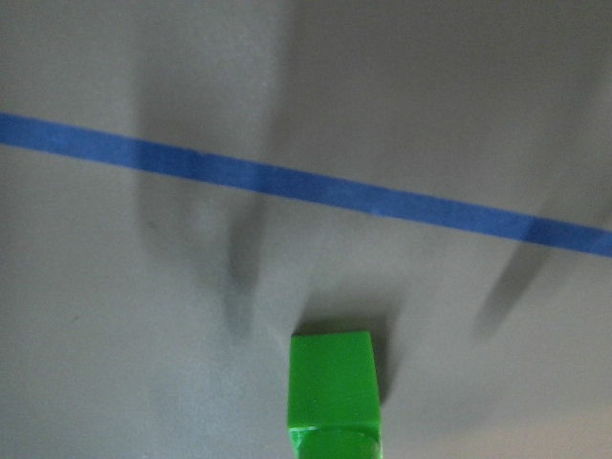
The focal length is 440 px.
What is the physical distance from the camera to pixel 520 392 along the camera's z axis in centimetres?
19.6

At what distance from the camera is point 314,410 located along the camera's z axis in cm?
14.8

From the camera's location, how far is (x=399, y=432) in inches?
8.63

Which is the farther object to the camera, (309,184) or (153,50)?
(309,184)

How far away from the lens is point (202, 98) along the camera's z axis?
0.114 metres

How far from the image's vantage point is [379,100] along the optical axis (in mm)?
114

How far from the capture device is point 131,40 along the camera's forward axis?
10.5cm

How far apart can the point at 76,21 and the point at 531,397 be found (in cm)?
22.1

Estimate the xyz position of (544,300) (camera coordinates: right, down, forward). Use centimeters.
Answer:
(8.6, 2.6, 16.0)

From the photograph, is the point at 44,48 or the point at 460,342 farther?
the point at 460,342

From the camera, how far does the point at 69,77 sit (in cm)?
11.1

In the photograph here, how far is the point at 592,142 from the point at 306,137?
0.256ft

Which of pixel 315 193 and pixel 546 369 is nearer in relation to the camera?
pixel 315 193

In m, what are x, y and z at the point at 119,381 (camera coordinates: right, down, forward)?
(-0.082, 0.067, 0.193)

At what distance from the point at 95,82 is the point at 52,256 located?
6.7cm

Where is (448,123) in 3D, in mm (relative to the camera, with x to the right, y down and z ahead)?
(37, -28, 117)

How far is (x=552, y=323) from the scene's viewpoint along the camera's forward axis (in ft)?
0.550

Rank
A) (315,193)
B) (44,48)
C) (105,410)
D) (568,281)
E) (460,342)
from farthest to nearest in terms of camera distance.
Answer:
(105,410) → (460,342) → (568,281) → (315,193) → (44,48)

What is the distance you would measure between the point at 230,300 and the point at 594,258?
0.125 m

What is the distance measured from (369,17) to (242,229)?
72mm

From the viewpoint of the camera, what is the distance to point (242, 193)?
0.433 ft

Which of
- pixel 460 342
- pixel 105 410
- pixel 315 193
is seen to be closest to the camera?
pixel 315 193

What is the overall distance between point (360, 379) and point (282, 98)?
99 millimetres
